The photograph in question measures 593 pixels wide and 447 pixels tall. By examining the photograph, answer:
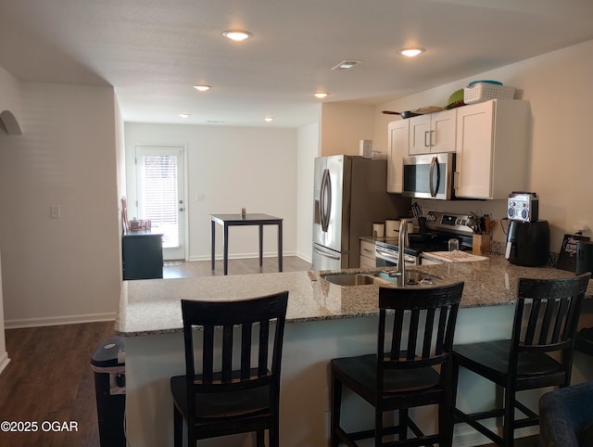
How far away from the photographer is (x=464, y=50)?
126 inches

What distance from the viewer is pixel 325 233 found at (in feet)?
16.7

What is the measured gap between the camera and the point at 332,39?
295 centimetres

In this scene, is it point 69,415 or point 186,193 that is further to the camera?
point 186,193

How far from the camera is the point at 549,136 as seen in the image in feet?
10.8

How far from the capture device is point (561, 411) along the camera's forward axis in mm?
1229

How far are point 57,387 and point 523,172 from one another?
3.70m

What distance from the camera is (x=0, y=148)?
4332 millimetres

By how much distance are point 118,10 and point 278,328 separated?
74.4 inches

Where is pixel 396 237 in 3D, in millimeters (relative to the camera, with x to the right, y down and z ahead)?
(975, 141, 4543)

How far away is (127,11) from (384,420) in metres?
2.52

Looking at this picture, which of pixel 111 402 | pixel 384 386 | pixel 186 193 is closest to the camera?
pixel 384 386

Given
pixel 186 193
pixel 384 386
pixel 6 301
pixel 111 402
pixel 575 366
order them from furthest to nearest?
pixel 186 193 → pixel 6 301 → pixel 575 366 → pixel 111 402 → pixel 384 386

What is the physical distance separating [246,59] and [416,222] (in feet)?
7.80

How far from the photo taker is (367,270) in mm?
3074

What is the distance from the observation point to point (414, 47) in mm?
3113

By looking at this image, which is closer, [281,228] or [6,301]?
[6,301]

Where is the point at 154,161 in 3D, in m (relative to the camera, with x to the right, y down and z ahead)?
(-2.39, -1.04, 7.80)

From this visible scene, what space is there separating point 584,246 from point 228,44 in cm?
258

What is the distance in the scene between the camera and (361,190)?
476cm

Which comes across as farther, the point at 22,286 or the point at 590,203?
the point at 22,286

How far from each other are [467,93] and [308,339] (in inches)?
95.2

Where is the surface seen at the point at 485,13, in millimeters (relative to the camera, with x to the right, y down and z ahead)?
(1006, -1120, 2477)
